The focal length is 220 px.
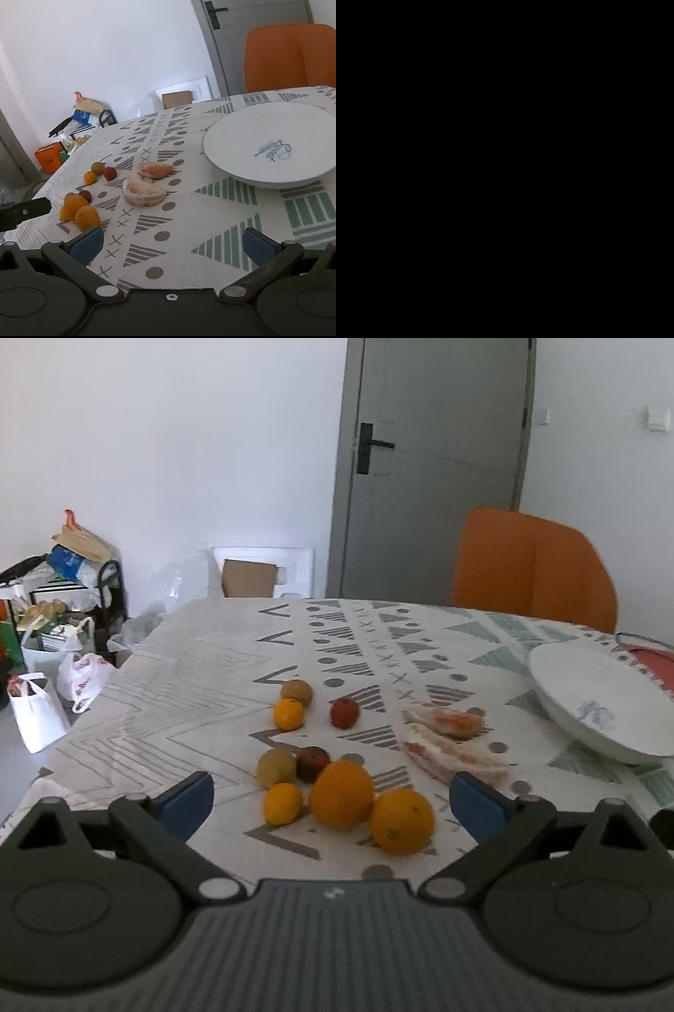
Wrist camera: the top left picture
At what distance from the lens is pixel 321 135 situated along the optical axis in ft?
0.824

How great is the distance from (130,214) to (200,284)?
0.147 m

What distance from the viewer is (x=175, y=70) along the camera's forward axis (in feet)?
5.454

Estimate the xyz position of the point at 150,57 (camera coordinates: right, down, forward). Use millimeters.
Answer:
(-146, -915, 1635)

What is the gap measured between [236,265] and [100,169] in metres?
0.311

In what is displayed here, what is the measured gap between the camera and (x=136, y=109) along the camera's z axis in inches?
68.57

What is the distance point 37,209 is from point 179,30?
1.686m

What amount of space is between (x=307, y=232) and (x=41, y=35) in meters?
2.483

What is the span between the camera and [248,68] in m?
0.628

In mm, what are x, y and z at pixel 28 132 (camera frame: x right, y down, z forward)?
(-1814, -486, 2399)

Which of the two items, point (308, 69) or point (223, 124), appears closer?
point (223, 124)

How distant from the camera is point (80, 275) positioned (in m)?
0.062

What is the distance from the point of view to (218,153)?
292mm

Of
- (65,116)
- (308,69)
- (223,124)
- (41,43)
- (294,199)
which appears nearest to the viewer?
(294,199)

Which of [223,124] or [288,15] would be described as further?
[288,15]

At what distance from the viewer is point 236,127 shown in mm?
335

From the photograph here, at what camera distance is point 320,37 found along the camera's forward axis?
536 millimetres

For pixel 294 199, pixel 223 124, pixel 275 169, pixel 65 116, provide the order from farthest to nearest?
pixel 65 116
pixel 223 124
pixel 275 169
pixel 294 199

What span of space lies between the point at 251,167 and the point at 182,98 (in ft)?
5.148

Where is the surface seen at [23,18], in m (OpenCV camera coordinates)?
(-1.535, -1.617, 1.513)

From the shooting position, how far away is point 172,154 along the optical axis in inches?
14.73

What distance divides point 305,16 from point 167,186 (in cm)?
174.7
